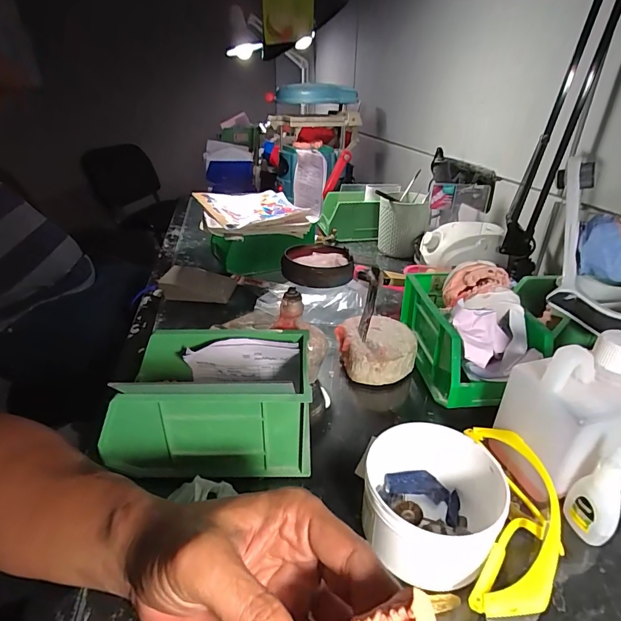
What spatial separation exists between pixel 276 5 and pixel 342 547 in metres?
0.69

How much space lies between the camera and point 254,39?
169.9cm

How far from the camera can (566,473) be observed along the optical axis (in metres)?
0.29

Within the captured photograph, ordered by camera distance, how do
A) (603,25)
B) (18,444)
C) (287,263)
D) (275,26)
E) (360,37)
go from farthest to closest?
(360,37) > (275,26) > (603,25) > (287,263) > (18,444)

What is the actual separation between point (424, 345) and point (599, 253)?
19.2 cm

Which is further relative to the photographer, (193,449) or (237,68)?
(237,68)

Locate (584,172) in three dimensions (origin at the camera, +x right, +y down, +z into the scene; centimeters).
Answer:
(27.4, -13.8, 39.6)

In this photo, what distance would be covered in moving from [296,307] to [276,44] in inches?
19.16

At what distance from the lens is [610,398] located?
0.28m

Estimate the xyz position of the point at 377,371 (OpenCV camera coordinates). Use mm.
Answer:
(73, 66, 430)

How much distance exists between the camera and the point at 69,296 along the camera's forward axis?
3.108 feet

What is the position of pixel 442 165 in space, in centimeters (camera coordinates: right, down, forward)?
(24.1, -26.4, 72.1)

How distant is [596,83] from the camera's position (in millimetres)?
530

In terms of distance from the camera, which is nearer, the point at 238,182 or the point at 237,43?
the point at 238,182

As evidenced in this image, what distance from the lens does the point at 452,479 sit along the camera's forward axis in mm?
318

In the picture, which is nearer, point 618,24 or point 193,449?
point 193,449

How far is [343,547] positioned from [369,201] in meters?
0.73

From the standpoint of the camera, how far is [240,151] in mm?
1396

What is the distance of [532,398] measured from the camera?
0.31 metres

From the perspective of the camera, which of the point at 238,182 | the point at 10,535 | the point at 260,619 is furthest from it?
the point at 238,182

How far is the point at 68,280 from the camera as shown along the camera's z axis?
3.055 ft

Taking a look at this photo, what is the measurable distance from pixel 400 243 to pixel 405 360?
390mm

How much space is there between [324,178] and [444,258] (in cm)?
24.6
